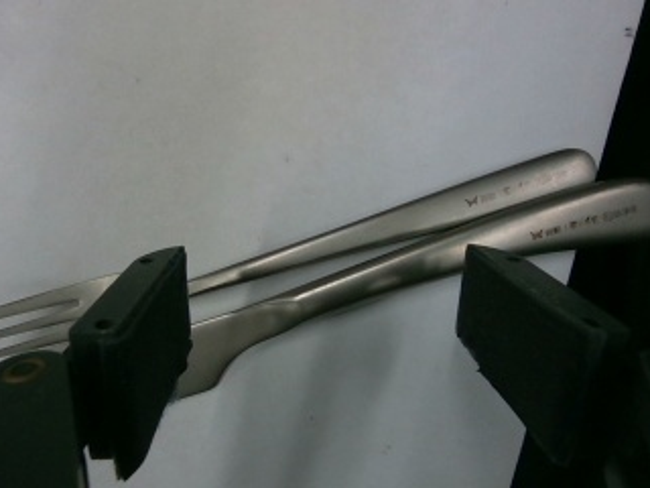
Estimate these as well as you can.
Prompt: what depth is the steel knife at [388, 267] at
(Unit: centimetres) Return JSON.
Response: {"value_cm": 13.0}

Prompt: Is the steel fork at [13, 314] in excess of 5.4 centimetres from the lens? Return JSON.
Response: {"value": true}

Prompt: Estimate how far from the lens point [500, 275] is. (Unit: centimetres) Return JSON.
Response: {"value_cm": 8.7}

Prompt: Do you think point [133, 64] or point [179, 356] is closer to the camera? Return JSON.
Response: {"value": "point [179, 356]"}

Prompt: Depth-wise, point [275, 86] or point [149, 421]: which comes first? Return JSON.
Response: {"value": "point [149, 421]"}

